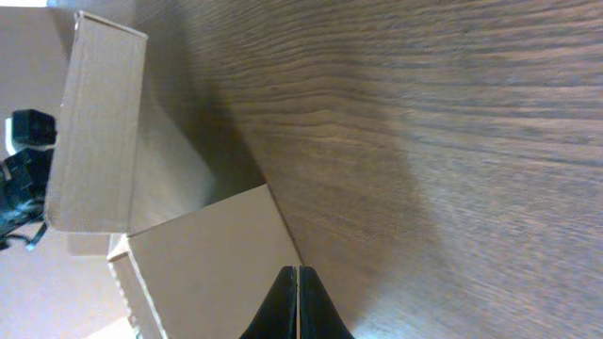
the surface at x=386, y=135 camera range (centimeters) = 14.1
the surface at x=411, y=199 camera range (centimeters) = 14.2
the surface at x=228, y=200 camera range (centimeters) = 21.2
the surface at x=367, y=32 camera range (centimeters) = 13.2
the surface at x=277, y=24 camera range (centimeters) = 17.1
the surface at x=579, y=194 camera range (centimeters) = 9.6
